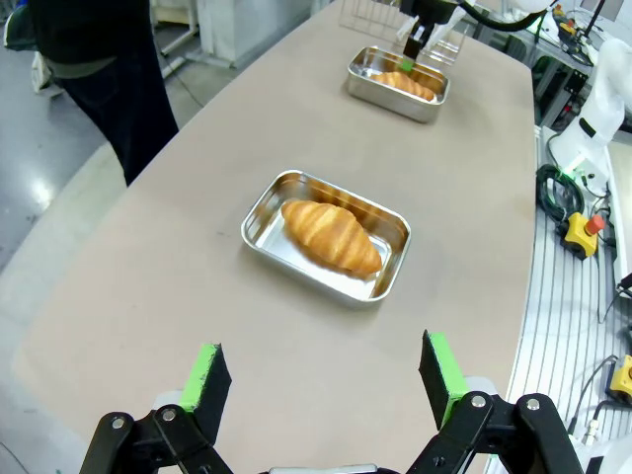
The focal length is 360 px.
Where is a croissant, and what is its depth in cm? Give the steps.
Location: (323, 227)
Endpoints: (295, 201), (374, 272)
Size in the image = √((374 - 295)² + (272 - 201)²) = 106 px
True size ≈ 13.7 cm
Depth = focal length × true size / size in the image = 360 × 13.7 / 106 = 46.5 cm
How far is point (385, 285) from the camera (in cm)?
43.2
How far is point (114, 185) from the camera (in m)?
1.54
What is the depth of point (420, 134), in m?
0.61
